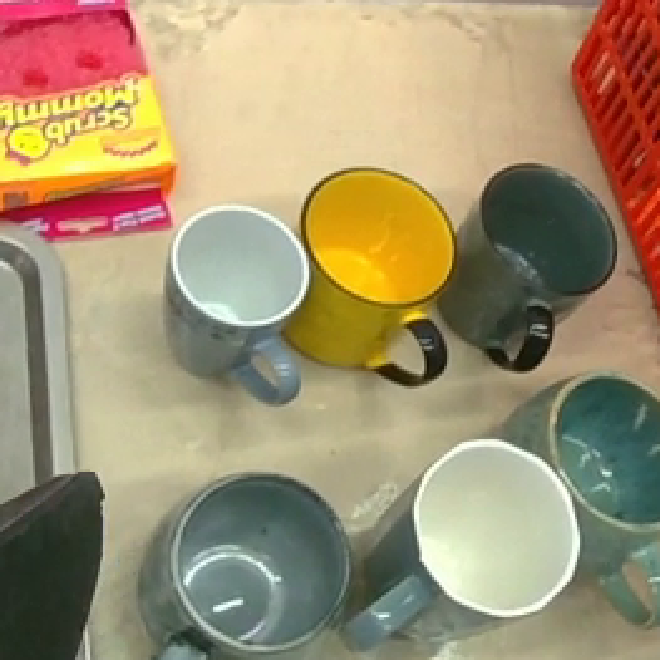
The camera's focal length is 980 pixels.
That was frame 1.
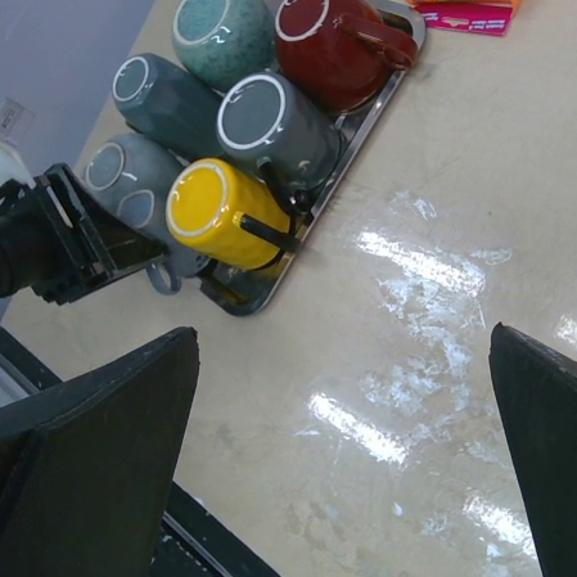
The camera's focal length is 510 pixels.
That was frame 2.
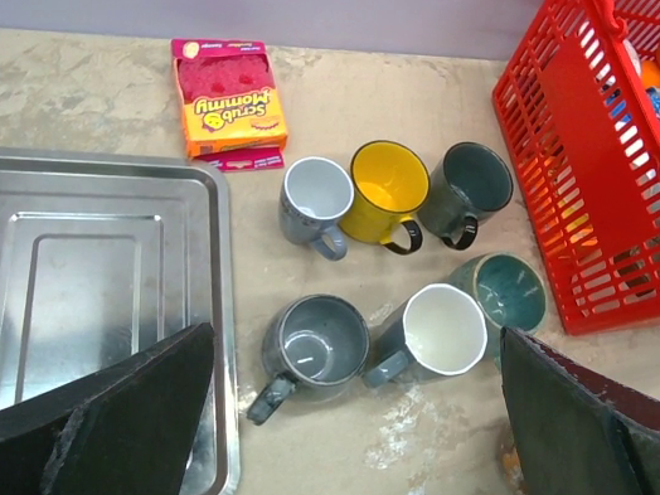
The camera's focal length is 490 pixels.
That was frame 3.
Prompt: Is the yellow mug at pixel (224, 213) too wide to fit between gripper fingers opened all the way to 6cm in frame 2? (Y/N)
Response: Y

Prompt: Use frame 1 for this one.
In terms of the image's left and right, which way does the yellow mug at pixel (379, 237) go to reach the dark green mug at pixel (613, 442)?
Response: right

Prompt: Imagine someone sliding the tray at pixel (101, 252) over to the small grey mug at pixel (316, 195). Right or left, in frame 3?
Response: right

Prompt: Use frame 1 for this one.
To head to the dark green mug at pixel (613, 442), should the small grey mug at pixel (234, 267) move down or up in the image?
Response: down

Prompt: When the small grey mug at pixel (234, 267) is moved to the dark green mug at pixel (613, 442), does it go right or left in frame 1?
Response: right

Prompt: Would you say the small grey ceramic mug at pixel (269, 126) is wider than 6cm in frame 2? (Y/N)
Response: Y

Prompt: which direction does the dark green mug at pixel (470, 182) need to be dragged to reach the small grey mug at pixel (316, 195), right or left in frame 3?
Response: left

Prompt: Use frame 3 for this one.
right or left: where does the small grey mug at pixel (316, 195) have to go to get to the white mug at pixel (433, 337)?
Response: right

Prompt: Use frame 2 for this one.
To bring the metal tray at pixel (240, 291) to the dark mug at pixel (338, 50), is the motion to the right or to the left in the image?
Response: right

